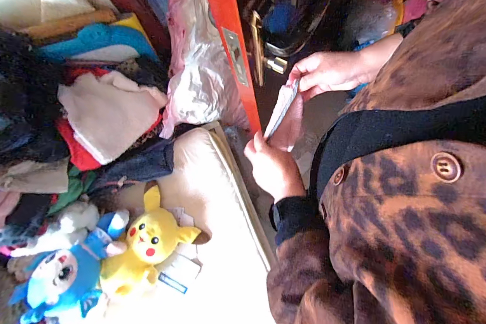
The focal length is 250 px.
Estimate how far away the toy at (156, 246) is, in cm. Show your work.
Opposite edges: (171, 212), (101, 288)
Real size: about 30.7 cm
Size in pixels = sqrt((171 - 101)^2 + (288 - 212)^2) = 103 px
Distance = focal length * real size / size in pixels = 250 * 30.7 / 103 = 74.5 cm
